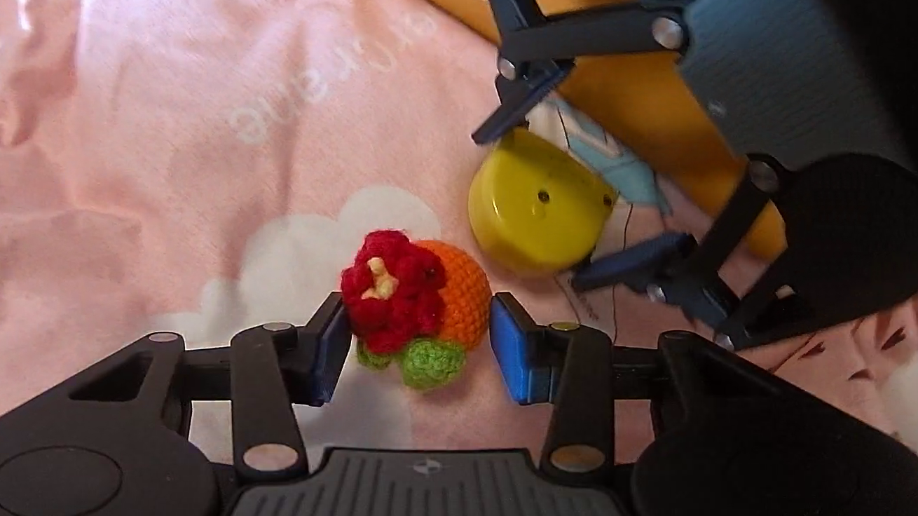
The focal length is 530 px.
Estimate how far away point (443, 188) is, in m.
0.238
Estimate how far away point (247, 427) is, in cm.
6.9
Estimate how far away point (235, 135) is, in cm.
22.9
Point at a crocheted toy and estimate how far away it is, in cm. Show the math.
Position in the image: (418, 299)
Edges: (342, 274), (481, 340)
Span in pixels = sqrt((481 - 342)**2 + (340 - 274)**2) = 154 px
True span ~ 4.7 cm
Distance = focal length * true span / span in pixels = 530 * 4.7 / 154 = 16.2 cm
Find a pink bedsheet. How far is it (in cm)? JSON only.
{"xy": [145, 99], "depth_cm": 22.8}
